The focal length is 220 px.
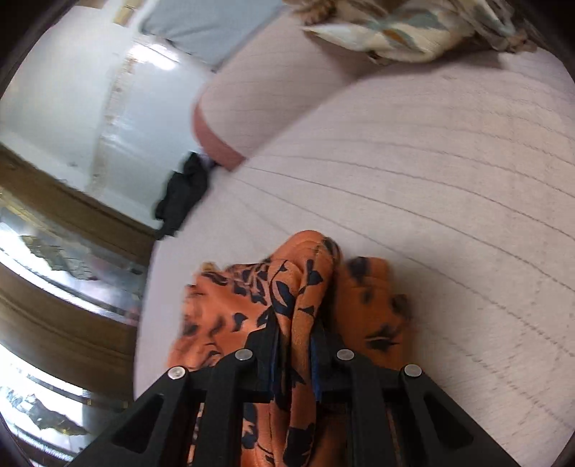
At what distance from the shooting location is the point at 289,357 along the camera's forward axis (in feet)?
0.277

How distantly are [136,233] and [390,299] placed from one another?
1.293 m

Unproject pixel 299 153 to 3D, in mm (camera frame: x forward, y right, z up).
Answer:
(292, 10, 138)

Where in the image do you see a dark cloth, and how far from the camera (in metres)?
[183,194], 0.496 metres

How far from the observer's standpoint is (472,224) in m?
0.107

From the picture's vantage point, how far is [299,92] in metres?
0.320

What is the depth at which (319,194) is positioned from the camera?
0.223m

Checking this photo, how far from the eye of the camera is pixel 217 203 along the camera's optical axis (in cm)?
45.1

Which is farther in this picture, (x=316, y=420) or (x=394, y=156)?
(x=394, y=156)

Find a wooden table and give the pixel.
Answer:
(51, 320)

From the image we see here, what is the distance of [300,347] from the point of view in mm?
84

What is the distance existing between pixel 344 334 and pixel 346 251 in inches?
3.36

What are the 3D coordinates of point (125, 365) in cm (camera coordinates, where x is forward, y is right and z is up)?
(73.5, -81.1, -55.9)

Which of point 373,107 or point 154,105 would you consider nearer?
point 373,107

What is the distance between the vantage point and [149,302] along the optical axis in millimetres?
617

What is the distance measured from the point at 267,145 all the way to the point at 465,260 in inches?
15.78

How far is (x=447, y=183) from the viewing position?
0.418 ft

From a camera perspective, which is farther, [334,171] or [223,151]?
[223,151]

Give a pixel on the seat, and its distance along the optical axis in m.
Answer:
(431, 179), 0.138 m

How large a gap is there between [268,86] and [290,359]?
42.4 centimetres
